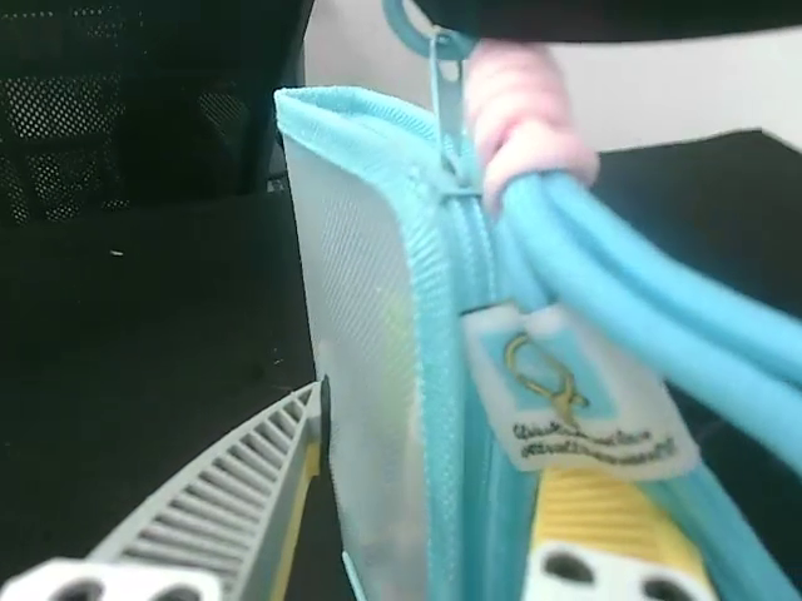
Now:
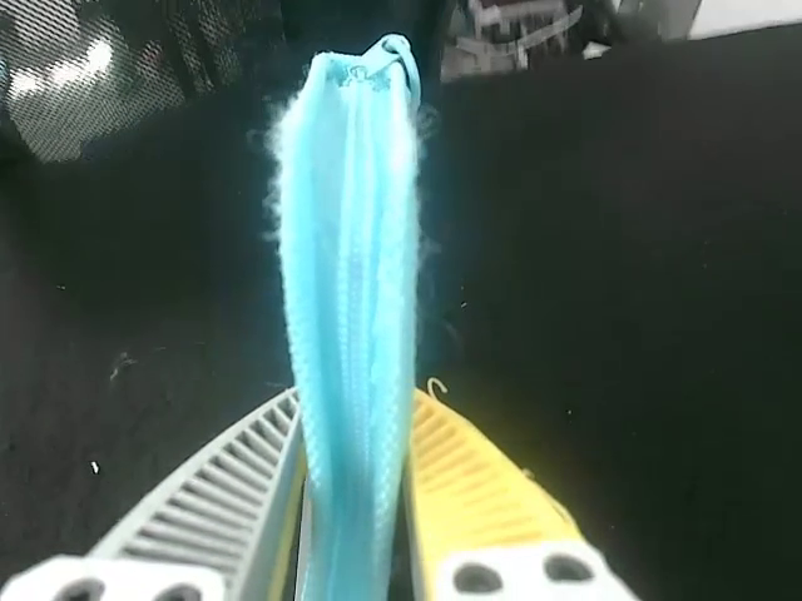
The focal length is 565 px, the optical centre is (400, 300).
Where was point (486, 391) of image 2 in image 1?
hidden
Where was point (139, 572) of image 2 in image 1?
on the gripper
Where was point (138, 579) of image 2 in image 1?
on the gripper
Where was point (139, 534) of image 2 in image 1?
on the gripper
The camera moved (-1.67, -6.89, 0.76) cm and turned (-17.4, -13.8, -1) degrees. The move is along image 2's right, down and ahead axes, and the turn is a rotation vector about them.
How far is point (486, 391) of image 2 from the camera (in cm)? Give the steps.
Same point in image 1: hidden, so can't triangulate
Depth by eye ≈ 26.6 cm
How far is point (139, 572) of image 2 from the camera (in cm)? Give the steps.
Same point in image 1: it moves with the camera, so can't triangulate
Depth by eye ≈ 7.0 cm
